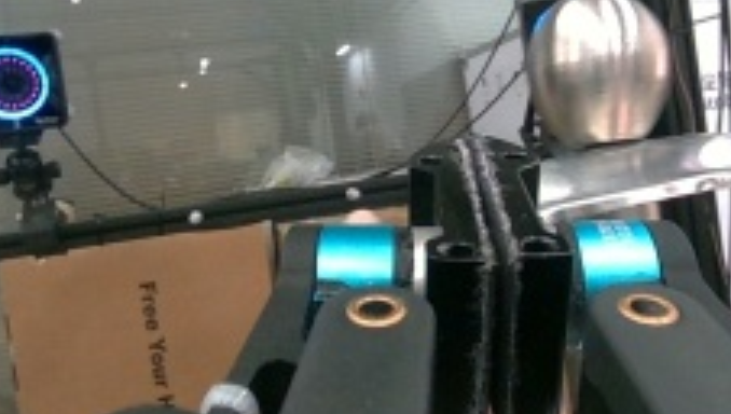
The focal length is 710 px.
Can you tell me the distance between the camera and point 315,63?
280.7cm

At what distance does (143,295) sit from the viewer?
5.853ft

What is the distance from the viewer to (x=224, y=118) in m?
2.737

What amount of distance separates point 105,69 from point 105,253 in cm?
111.6

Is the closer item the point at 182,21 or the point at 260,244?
the point at 260,244

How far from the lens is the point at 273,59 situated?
2770mm

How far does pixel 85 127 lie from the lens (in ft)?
8.600

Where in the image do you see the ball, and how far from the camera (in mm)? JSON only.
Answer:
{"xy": [596, 66], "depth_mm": 151}

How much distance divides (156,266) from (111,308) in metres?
0.146

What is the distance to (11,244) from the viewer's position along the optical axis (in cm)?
104.9

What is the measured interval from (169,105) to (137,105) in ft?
0.382

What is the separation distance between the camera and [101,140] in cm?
263.6

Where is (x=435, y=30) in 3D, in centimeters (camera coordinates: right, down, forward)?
(29.2, -73.9, 289.7)

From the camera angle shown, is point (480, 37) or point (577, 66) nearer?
point (577, 66)

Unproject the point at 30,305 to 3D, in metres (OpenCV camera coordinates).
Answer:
(-0.803, 0.235, 1.732)

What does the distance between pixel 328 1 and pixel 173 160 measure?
34.48 inches

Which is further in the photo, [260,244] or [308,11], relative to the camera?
[308,11]

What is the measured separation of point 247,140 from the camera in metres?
2.759
